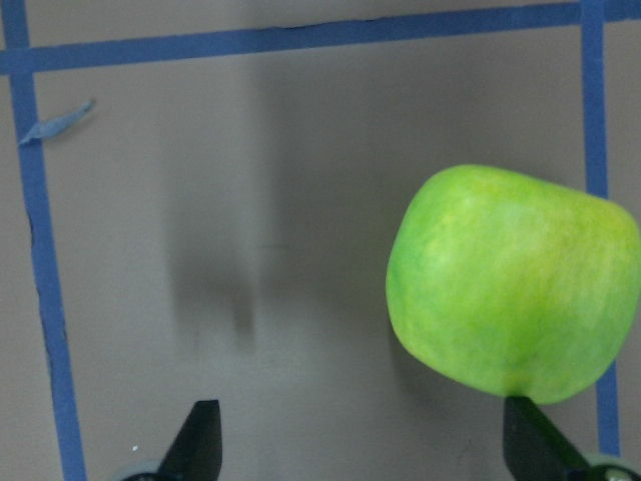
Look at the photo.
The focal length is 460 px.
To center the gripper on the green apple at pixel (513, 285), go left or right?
right

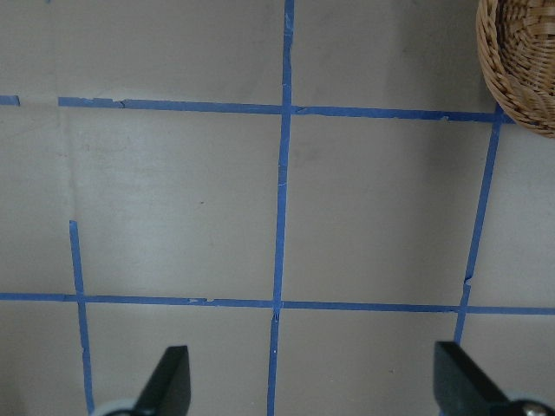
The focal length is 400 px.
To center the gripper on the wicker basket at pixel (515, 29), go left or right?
right

